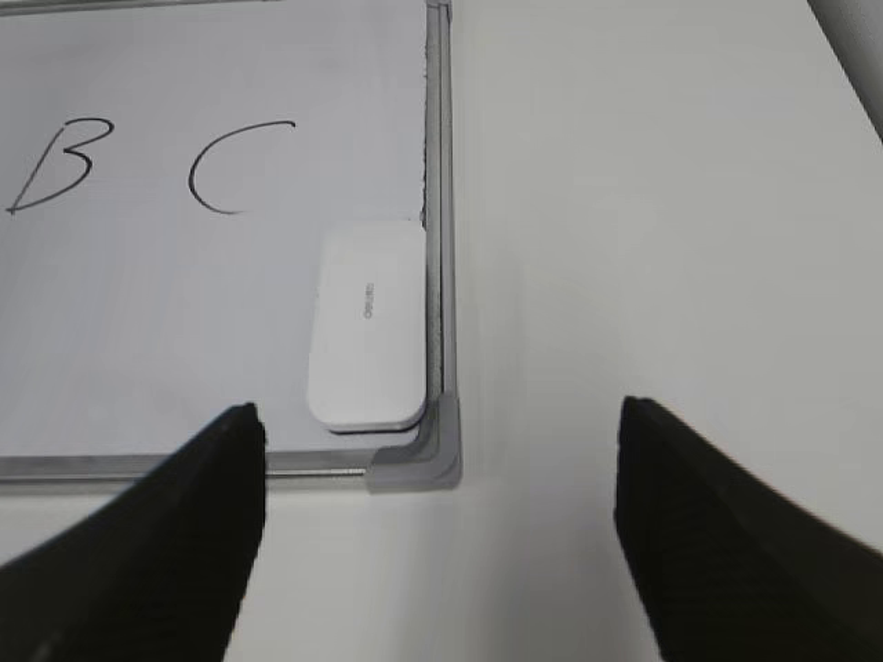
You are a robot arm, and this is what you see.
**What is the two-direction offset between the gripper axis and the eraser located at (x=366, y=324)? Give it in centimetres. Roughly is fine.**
left: 4 centimetres; down: 9 centimetres

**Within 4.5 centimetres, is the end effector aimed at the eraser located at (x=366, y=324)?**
no

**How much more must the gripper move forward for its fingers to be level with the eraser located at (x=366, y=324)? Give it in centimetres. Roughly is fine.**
23 centimetres

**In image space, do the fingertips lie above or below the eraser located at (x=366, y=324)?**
below

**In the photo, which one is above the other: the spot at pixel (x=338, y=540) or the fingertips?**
the fingertips

